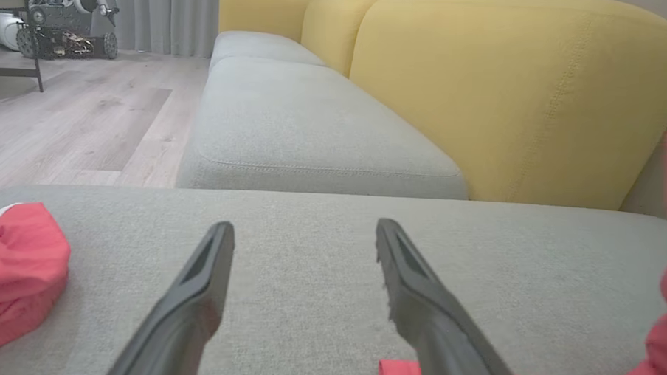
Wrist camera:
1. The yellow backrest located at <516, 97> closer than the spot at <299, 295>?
No
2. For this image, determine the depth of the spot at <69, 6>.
262.6 cm
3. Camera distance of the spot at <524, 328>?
29.0 cm
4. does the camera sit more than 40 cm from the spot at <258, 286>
No
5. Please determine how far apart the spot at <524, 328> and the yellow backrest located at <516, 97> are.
54.0 cm
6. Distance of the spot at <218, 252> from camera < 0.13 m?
Yes
